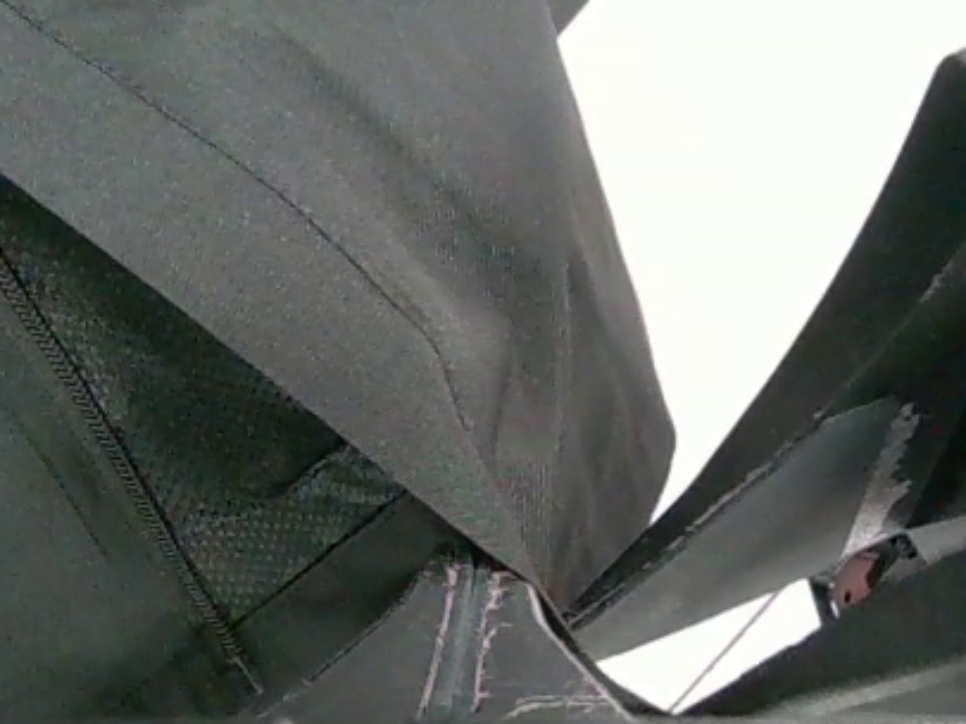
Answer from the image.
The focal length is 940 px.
Query: L/R offset to the zipper seen at x=41, y=336 from the tips (metres)?
Result: left: 0.098 m
Query: What's the z-distance of the zipper seen at x=41, y=336 from the camera (metres)?
Result: about 0.202 m
